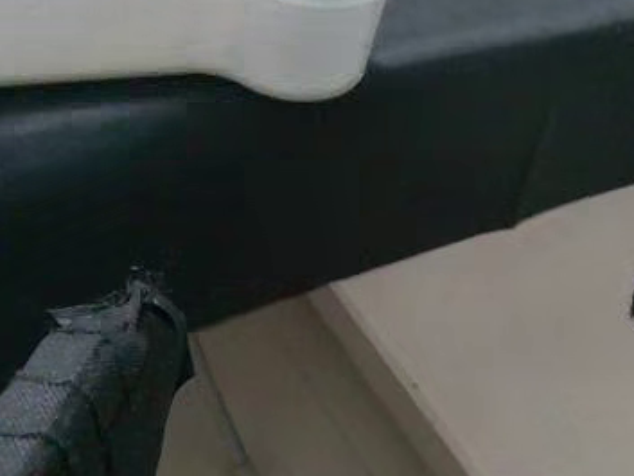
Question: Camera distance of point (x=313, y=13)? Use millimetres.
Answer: 197 millimetres.

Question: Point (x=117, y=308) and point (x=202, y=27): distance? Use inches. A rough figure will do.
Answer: 5 inches.

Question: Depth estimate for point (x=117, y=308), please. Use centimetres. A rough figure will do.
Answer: 9 centimetres.

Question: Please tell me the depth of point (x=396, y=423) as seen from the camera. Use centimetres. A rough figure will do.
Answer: 92 centimetres.

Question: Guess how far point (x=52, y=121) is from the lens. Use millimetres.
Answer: 196 millimetres.

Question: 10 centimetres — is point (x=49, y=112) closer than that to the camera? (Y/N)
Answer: N.

